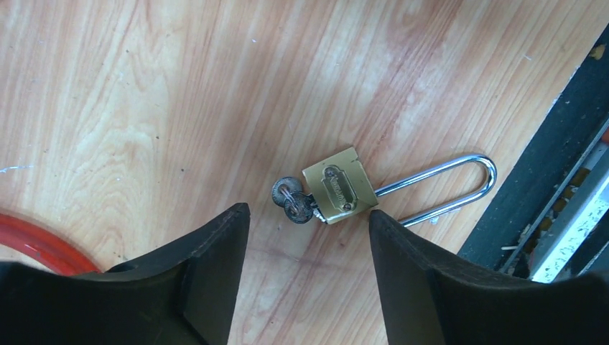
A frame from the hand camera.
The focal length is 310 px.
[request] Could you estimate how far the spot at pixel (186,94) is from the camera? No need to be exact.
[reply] 15 cm.
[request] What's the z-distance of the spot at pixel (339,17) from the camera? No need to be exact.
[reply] 13 cm.
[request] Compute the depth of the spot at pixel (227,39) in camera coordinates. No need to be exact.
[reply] 14 cm.
